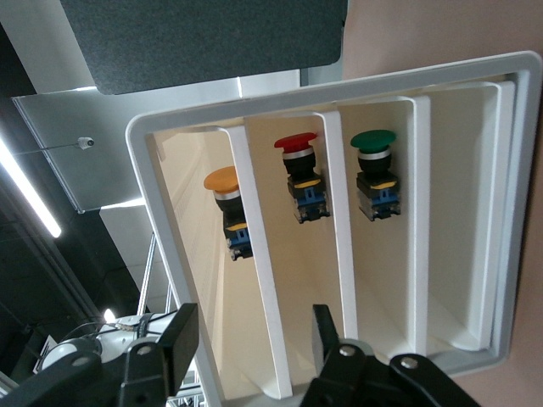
Input: Can you tell me which is farther away, the surface at (481,279) or the surface at (510,86)?
A) the surface at (510,86) B) the surface at (481,279)
Output: B
Input: Can you tell me which is farther away, the surface at (508,193) or the surface at (507,381)?
A) the surface at (507,381) B) the surface at (508,193)
Output: A
Input: Can you tell me which is farther away, the surface at (483,86) or the surface at (377,170)?
A) the surface at (377,170) B) the surface at (483,86)
Output: A
Input: What is the depth value of the surface at (232,197)?
A) 0.433 metres B) 0.693 metres C) 0.271 metres
Output: C
Input: How far off is the surface at (483,86) from the surface at (232,197)?
A) 0.105 metres B) 0.208 metres
Output: B
